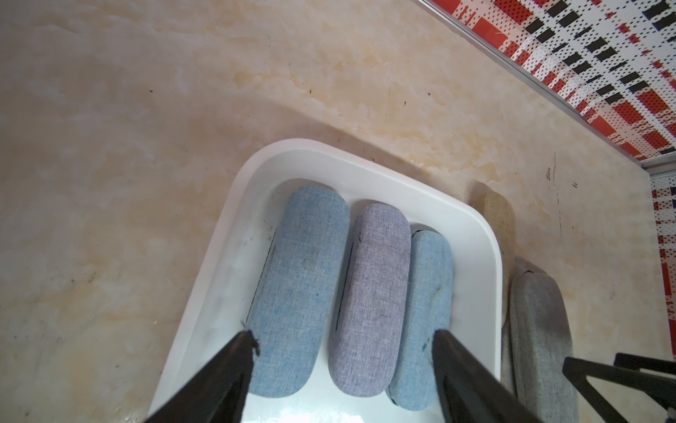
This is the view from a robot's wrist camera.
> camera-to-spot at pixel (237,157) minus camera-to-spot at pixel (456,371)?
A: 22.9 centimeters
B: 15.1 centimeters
B
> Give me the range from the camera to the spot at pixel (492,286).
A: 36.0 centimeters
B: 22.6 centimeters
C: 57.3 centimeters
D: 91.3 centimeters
B
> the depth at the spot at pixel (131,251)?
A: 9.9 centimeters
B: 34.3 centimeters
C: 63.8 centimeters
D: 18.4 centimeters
D
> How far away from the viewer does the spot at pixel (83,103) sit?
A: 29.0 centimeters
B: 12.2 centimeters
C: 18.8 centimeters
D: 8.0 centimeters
C
